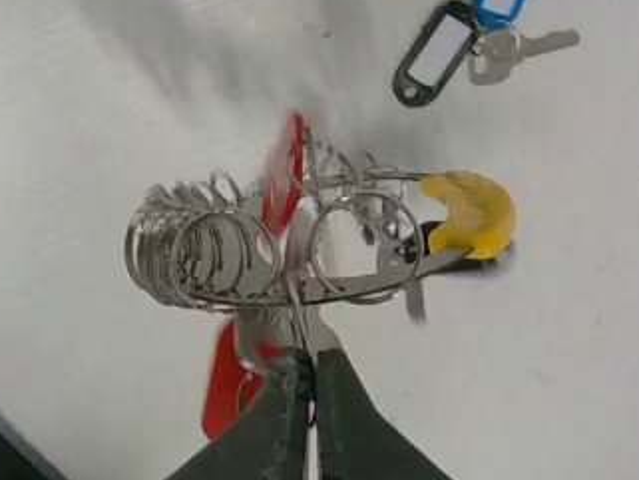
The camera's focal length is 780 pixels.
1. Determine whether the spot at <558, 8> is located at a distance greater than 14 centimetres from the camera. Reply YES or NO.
YES
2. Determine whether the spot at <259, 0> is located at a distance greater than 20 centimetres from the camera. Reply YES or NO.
YES
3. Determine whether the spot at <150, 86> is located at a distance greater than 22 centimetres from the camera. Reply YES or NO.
YES
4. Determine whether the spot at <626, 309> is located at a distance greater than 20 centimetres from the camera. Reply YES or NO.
YES
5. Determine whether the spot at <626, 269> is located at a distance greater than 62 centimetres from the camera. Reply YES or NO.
NO
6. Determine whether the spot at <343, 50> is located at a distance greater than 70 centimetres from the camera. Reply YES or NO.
NO
